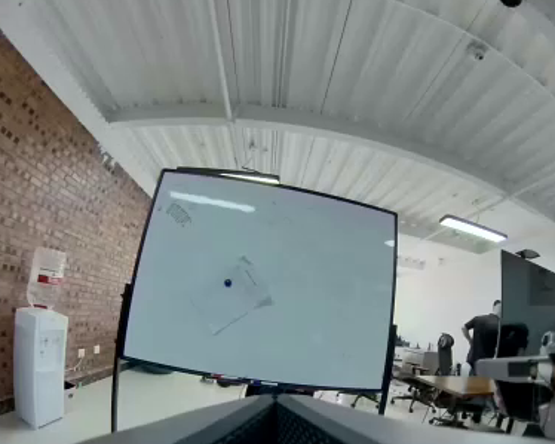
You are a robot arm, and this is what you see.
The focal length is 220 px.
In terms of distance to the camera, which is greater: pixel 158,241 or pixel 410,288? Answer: Pixel 410,288
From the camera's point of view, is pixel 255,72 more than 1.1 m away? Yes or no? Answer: Yes
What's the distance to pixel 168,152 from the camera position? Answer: 2.50 m
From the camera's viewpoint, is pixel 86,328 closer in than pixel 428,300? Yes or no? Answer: Yes
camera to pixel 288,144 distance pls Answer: 2.21 m
